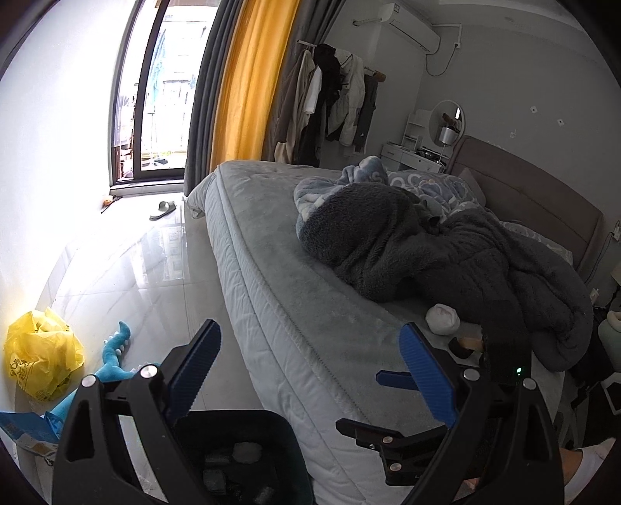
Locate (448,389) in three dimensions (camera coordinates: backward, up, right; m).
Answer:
(-0.062, -0.045, 0.048)

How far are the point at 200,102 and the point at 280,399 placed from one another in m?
1.777

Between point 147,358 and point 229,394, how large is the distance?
30.3 cm

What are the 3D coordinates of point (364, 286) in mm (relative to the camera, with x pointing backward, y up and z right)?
(-386, -48, 91)

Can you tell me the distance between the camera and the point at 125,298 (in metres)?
0.759

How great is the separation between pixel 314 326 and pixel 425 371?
26.2 centimetres

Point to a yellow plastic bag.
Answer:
(43, 357)

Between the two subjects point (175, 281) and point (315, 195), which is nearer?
point (315, 195)

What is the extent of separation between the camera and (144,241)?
3.575 ft

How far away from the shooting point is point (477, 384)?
5.9 cm

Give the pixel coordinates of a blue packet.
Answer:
(19, 427)

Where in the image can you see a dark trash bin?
(248, 424)

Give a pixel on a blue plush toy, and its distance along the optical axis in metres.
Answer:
[117, 357], 0.528 metres

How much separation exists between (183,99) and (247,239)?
6.108 feet

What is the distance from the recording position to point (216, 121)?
1.422 meters

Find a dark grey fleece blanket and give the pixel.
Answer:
[427,253]

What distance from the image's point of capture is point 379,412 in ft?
0.741

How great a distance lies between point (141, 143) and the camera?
1.483 metres

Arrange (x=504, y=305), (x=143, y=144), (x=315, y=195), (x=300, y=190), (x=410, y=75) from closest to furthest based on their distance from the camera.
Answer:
(x=504, y=305)
(x=315, y=195)
(x=300, y=190)
(x=143, y=144)
(x=410, y=75)

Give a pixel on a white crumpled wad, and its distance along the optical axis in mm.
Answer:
(443, 319), 347 mm

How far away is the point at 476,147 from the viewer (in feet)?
5.296

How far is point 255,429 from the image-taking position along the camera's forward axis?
329mm

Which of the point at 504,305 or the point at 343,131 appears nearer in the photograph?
the point at 504,305
